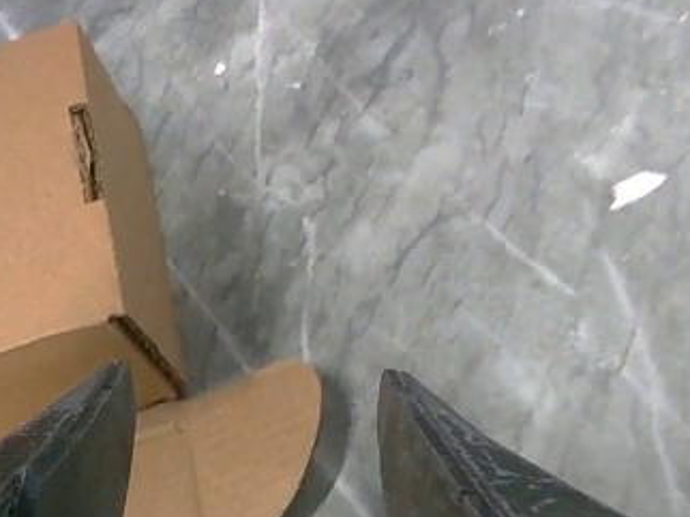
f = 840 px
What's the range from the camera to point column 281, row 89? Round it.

about 0.27 m

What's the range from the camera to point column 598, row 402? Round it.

about 0.21 m

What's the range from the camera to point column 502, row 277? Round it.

about 0.23 m

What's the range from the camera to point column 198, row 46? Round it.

about 0.28 m

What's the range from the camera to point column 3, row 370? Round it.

about 0.18 m

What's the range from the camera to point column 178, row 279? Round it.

about 0.24 m

